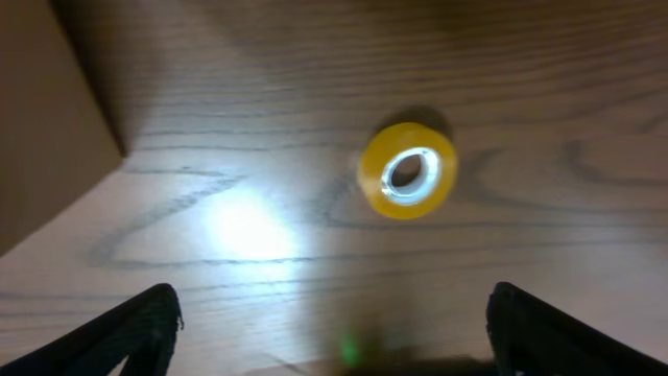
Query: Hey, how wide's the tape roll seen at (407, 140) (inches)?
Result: Approximately 2.2 in.
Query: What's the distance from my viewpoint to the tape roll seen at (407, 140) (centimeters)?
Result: Its depth is about 19.1 cm.
